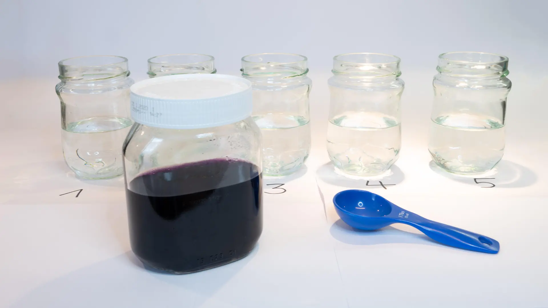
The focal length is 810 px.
**Question:** Distance of the blue measuring spoon from the lens?
a: 57 millimeters b: 122 millimeters c: 264 millimeters d: 571 millimeters
**Answer:** d: 571 millimeters

**Question:** The white plastic lid at (191,101) vs the spoon bowl: is the first one farther from the camera?
a: No b: Yes
**Answer:** a: No

**Question:** How far away does the glass jar with clear liquid at (468,111) sit from the point where this was shot?
a: 372 millimeters b: 703 millimeters
**Answer:** b: 703 millimeters

**Question:** How far away from the viewer does the glass jar at (192,172) sit?
a: 122 millimeters b: 502 millimeters c: 247 millimeters
**Answer:** b: 502 millimeters

**Question:** How much distance separates the camera from pixel (16,157)?
a: 1040 millimeters b: 739 millimeters
**Answer:** b: 739 millimeters

**Question:** How far off is pixel (108,226) from whoever took this picture?
a: 1232 millimeters b: 579 millimeters
**Answer:** b: 579 millimeters

